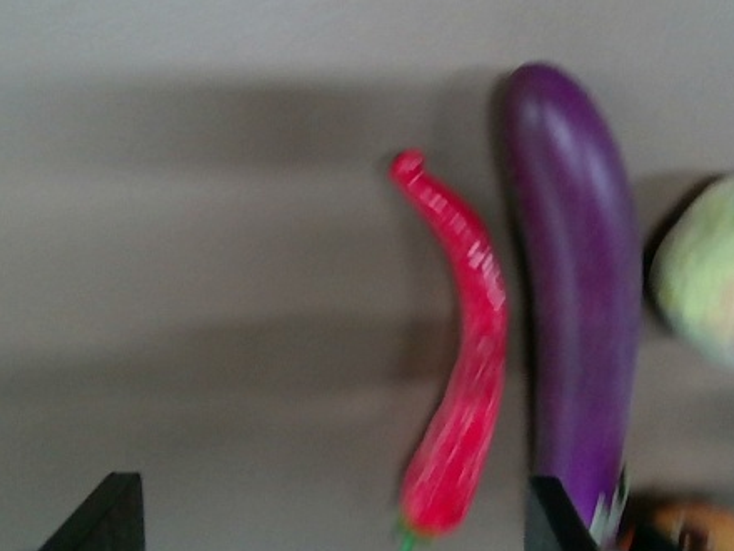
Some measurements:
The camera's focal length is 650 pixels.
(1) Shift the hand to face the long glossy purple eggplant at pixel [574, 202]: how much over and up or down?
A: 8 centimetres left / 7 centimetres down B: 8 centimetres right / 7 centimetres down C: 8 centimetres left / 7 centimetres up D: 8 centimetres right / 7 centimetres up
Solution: D: 8 centimetres right / 7 centimetres up
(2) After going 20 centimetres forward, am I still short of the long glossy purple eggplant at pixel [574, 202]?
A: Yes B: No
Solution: B: No
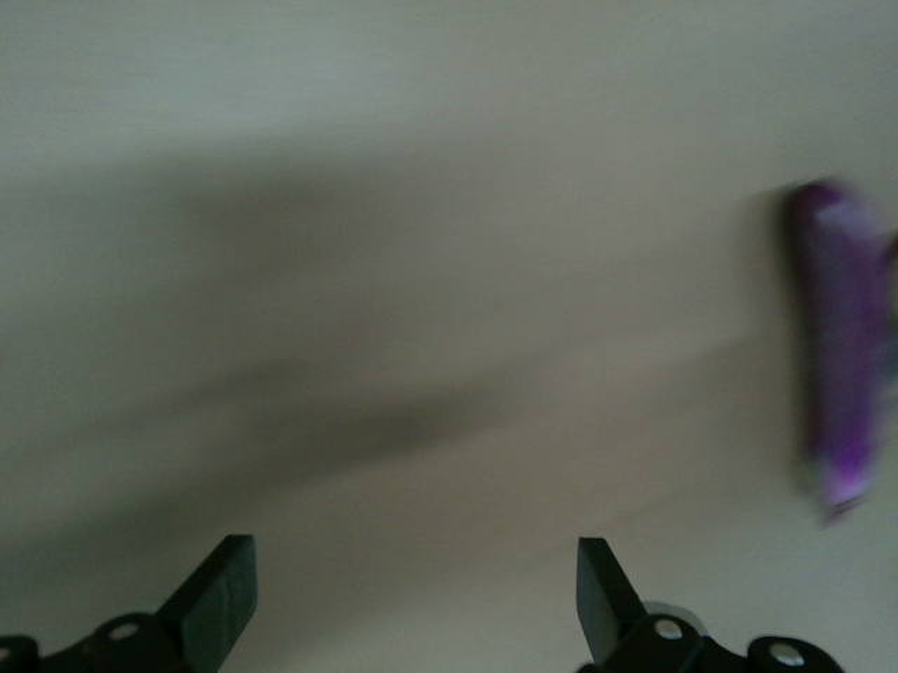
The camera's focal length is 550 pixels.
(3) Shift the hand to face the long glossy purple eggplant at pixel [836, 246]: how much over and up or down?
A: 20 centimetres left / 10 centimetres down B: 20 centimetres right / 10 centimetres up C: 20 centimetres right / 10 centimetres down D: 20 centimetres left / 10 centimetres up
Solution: B: 20 centimetres right / 10 centimetres up
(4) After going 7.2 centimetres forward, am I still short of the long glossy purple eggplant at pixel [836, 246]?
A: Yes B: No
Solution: A: Yes
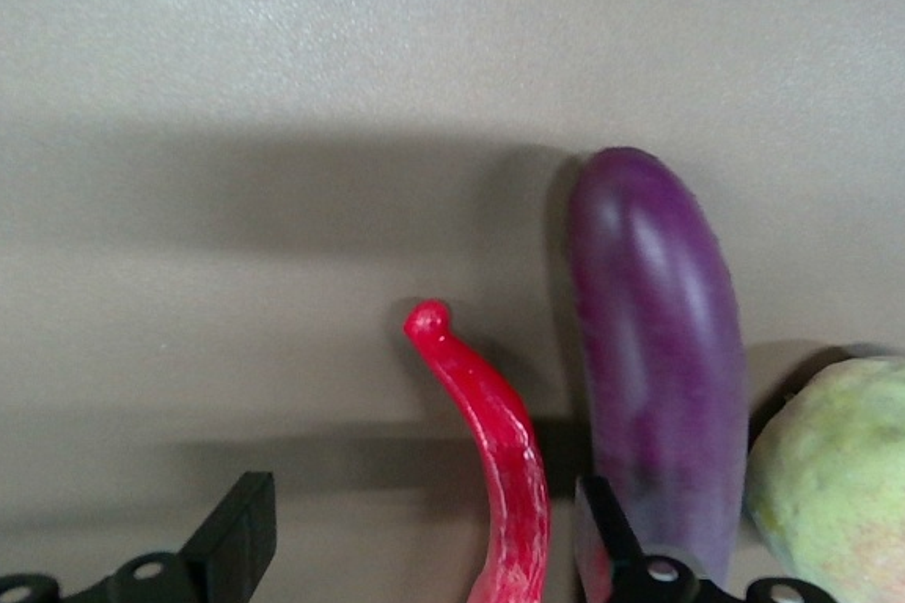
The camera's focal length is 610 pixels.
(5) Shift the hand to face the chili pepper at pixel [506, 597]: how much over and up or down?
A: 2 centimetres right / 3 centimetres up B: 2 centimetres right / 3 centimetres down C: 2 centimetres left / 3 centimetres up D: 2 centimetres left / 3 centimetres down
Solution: B: 2 centimetres right / 3 centimetres down
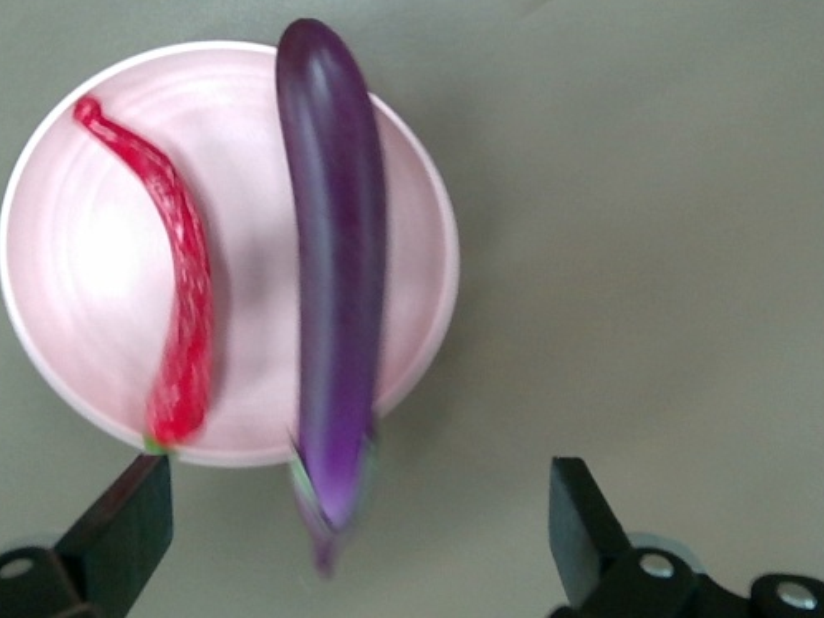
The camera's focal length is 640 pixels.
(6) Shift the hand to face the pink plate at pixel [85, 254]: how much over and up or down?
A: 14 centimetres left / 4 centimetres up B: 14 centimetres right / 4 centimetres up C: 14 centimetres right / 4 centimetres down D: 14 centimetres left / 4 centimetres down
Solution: A: 14 centimetres left / 4 centimetres up
